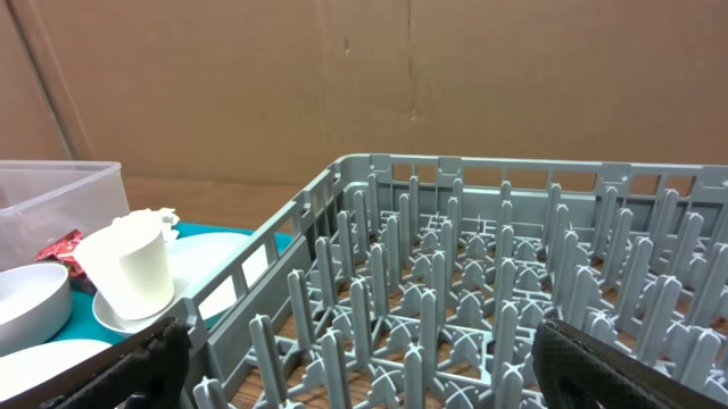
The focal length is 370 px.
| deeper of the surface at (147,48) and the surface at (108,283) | The surface at (147,48). |
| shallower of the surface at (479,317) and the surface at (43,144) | The surface at (479,317). |
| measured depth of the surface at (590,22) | 46.9 centimetres. |
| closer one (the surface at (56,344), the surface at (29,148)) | The surface at (56,344). |
